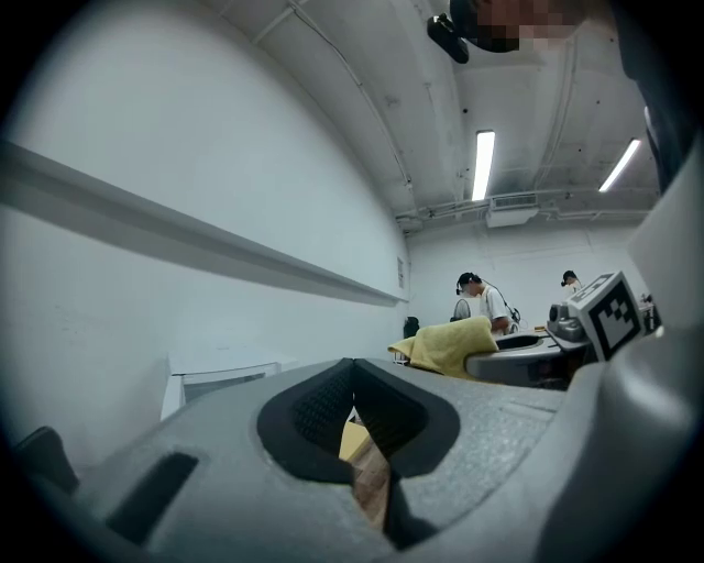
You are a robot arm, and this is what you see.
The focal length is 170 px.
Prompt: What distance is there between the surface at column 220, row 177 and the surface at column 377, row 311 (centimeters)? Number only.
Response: 217.9

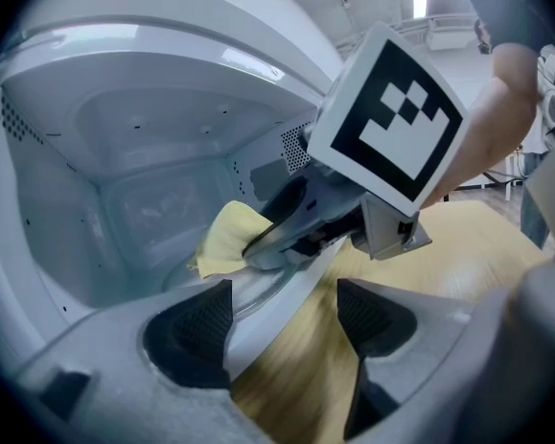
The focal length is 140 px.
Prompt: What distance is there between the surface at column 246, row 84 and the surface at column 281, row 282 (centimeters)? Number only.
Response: 17.4

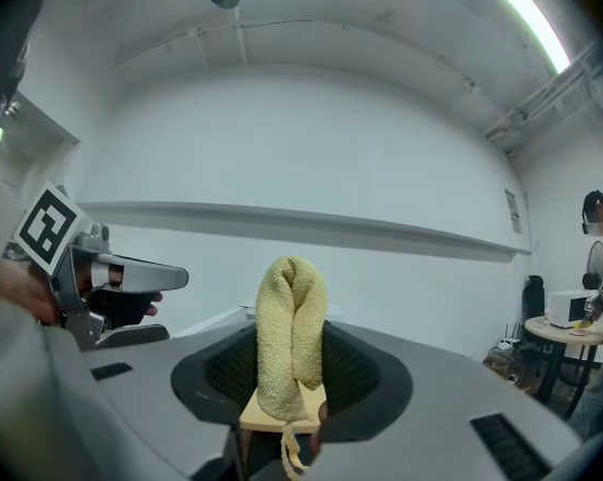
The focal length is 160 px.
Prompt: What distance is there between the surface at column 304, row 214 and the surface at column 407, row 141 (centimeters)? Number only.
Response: 108.9

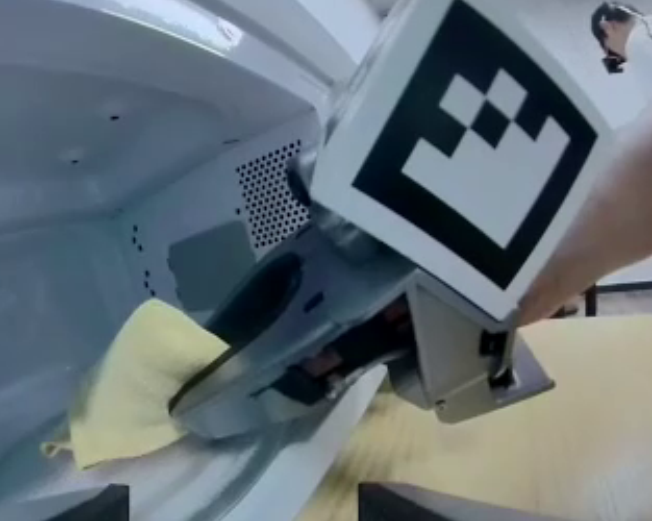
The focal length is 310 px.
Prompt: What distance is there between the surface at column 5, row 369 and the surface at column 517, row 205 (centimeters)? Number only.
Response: 37.9

